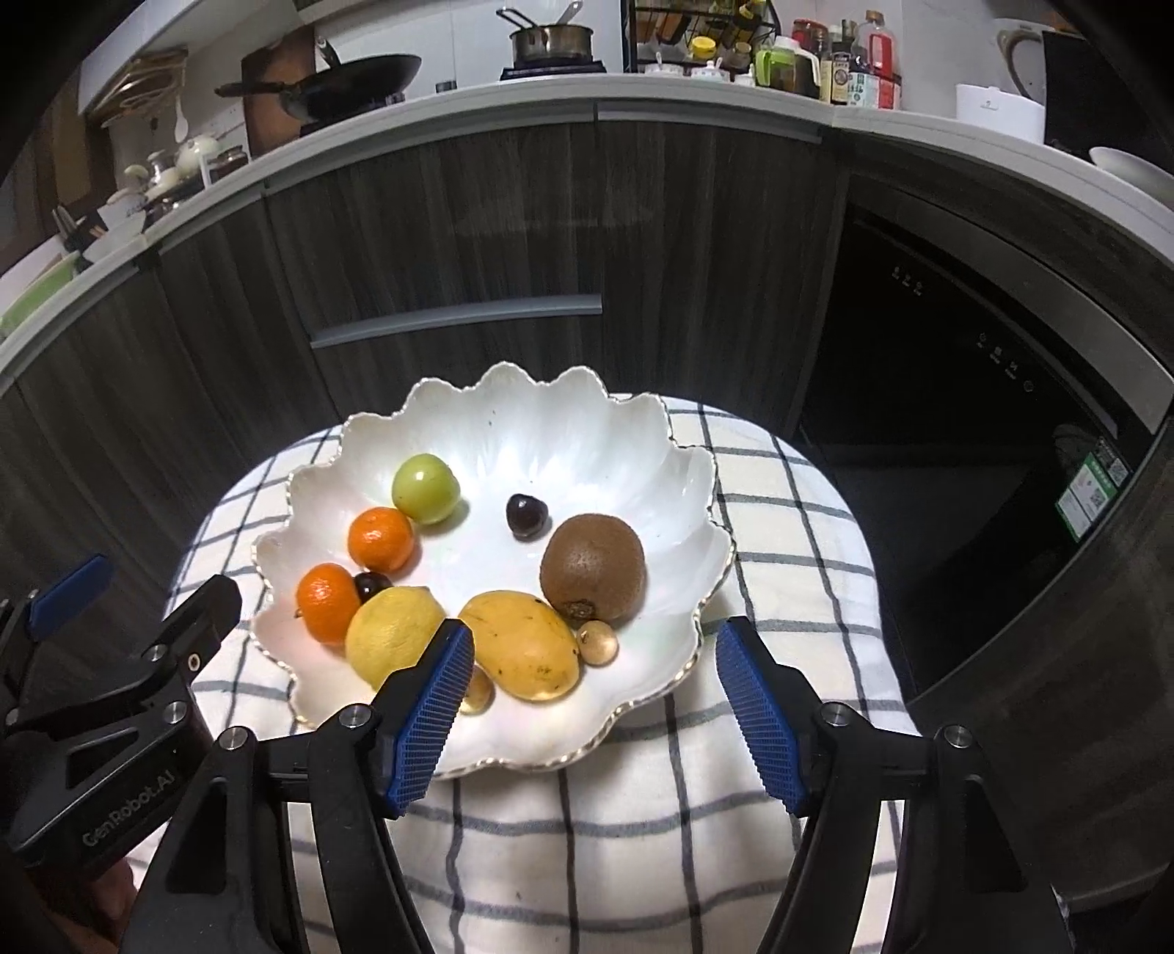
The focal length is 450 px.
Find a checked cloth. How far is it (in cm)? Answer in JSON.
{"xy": [778, 529], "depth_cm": 31.0}
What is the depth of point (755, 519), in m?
0.32
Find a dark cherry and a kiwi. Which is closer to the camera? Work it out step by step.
Dark cherry: at (527, 514), depth ≈ 29.2 cm
Kiwi: at (593, 567), depth ≈ 23.1 cm
Comparison: 23.1 < 29.2
Answer: kiwi
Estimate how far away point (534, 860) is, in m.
0.17
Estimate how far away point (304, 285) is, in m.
0.66
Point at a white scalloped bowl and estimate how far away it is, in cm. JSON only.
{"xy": [544, 434], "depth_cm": 34.4}
